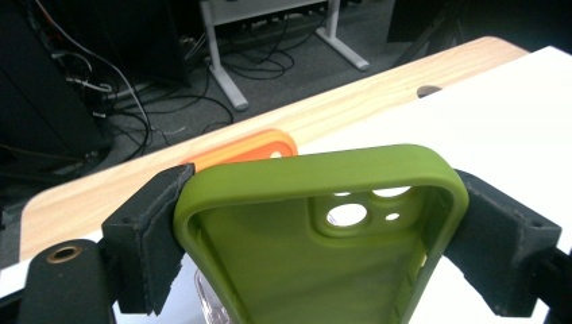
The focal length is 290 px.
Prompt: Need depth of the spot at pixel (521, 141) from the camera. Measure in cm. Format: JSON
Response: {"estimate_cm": 35.4}

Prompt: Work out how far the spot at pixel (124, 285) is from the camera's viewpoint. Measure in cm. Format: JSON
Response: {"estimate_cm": 6.8}

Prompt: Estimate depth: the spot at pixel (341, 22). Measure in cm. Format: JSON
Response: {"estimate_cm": 200.7}

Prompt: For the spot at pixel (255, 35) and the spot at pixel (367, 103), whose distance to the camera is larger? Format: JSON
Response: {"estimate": "spot at pixel (255, 35)"}

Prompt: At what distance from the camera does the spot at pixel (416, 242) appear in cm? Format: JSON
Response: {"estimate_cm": 9.2}

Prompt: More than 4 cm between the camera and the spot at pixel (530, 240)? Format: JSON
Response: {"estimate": true}

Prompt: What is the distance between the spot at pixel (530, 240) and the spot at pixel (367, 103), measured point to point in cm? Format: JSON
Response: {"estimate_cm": 39.2}

